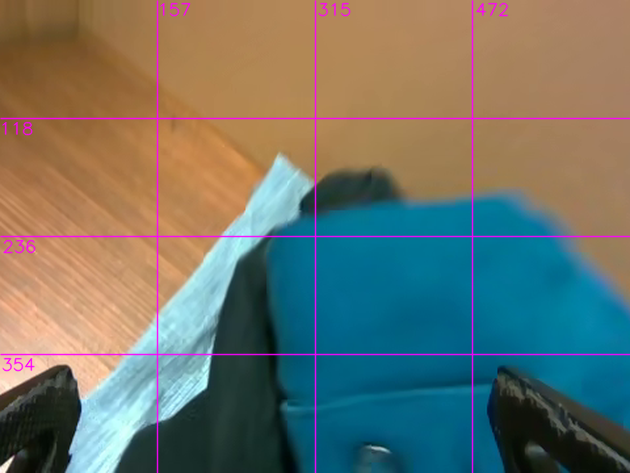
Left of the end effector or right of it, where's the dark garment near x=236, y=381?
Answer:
left
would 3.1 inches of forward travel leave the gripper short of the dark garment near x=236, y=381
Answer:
no
